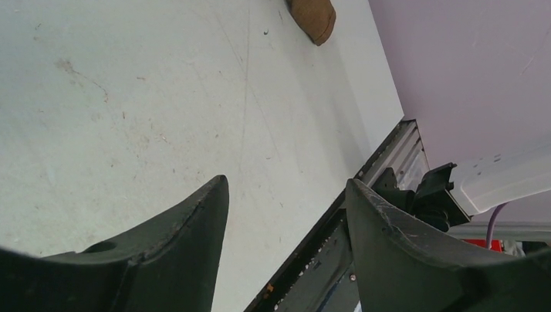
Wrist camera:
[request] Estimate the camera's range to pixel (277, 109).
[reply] 41.5 centimetres
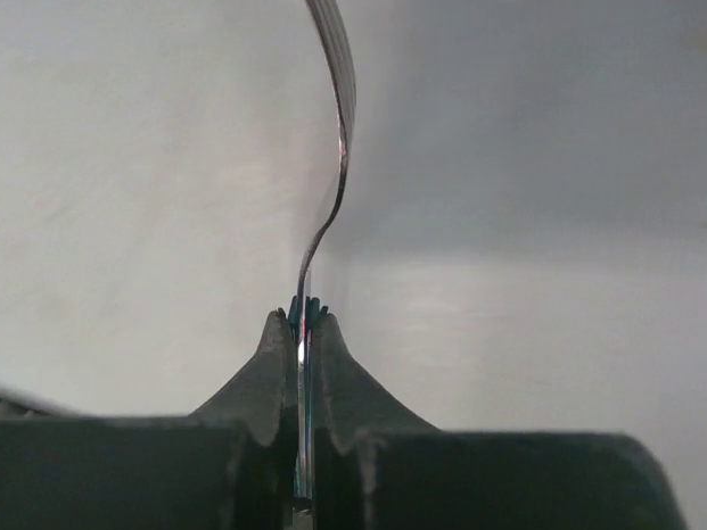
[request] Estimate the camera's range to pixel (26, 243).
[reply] 21.9 centimetres
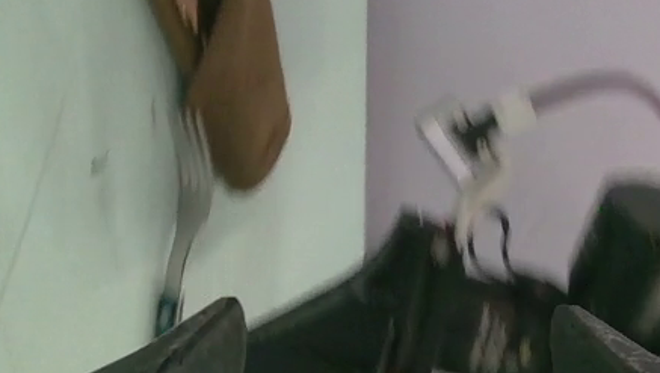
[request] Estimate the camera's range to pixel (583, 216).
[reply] 63.0 centimetres
